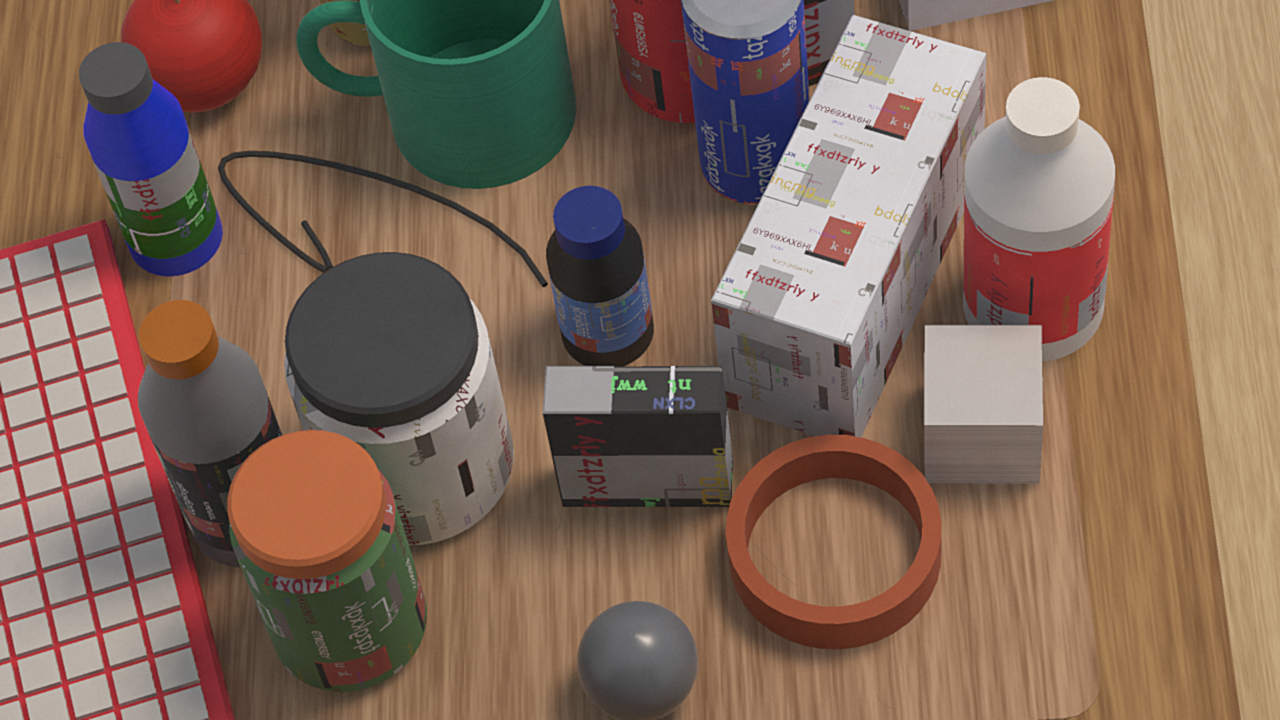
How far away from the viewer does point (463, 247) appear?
56.26 inches

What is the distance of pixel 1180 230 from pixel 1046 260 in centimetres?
96.3

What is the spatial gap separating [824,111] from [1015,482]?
0.183m

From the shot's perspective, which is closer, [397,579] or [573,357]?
[397,579]

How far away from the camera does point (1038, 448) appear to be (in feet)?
4.302

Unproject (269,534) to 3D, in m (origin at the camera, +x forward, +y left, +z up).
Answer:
(1.221, 0.148, -0.070)

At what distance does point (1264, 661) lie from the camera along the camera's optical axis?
6.722ft

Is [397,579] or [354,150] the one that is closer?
[397,579]

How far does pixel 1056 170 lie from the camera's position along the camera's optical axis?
1271mm

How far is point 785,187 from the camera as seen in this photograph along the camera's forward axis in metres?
1.323

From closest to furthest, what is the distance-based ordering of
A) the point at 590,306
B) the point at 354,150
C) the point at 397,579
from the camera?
the point at 397,579, the point at 590,306, the point at 354,150

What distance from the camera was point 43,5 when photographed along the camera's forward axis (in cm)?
152.9

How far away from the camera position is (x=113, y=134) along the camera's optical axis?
4.424 feet

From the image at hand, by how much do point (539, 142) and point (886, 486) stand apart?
0.241 m

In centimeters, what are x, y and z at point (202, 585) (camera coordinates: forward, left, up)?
(134.5, 19.3, -9.9)

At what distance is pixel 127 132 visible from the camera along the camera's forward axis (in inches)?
53.04

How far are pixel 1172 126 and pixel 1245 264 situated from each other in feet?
0.436
